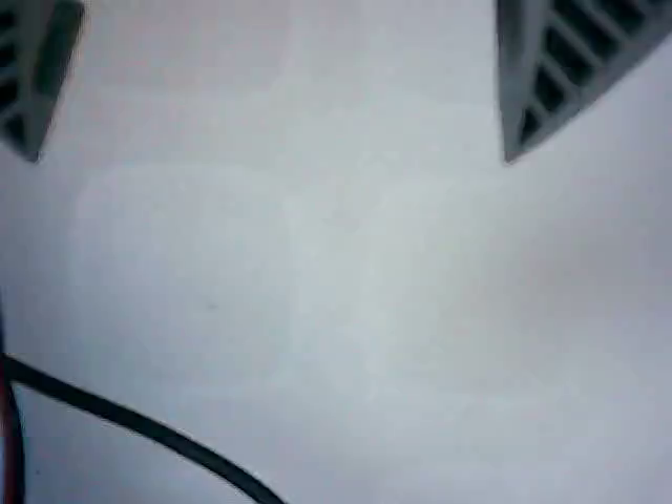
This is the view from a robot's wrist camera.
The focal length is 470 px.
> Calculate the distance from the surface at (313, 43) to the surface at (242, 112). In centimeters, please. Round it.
Roughly 6 cm.
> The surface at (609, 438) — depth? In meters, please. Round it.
Roughly 0.23 m.
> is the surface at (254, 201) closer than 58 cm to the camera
Yes.
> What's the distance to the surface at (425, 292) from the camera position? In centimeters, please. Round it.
Roughly 24 cm.
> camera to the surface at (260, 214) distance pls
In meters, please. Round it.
Roughly 0.26 m.
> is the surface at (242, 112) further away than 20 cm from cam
Yes.
